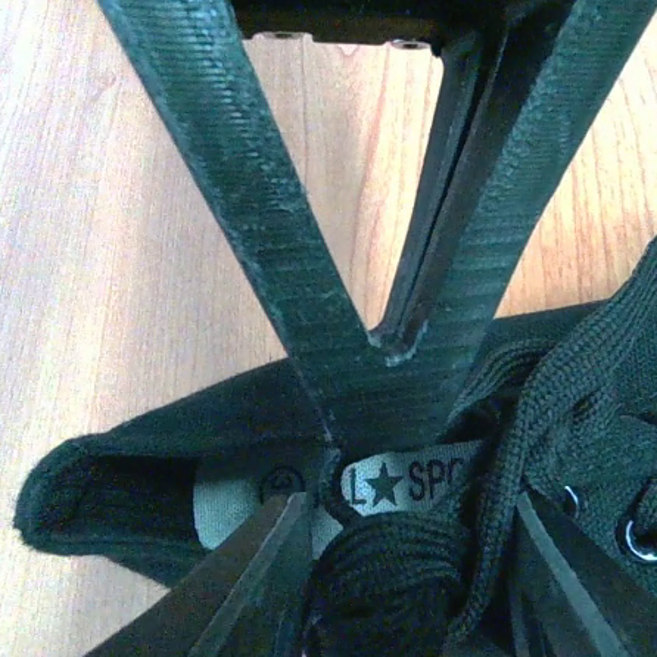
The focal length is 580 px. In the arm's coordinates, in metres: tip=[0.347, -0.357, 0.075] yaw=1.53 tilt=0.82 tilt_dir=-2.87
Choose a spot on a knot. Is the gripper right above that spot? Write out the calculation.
Knot: pixel (388, 582)
Where the gripper would land: (411, 531)
Error right in the picture ≈ 0.000 m
Error up in the picture ≈ -0.006 m
Picture right, in the arm's axes = (cos(yaw), sin(yaw)) = (cos(1.53), sin(1.53)) = (0.041, 0.999)
Picture up, in the arm's axes = (-sin(yaw), cos(yaw)) = (-0.999, 0.041)
Move = error right * picture right + error up * picture up = 0.000 * (0.041, 0.999) + (-0.006) * (-0.999, 0.041) = (0.006, 0.000) m
Target = tip + move = (0.347, -0.357) + (0.006, 0.000) = (0.353, -0.357) m
Length of the move = sqrt(0.006^2 + 0.000^2) = 0.006 m
Lined up (within 0.02 m)? 0.006 < 0.02, so yes
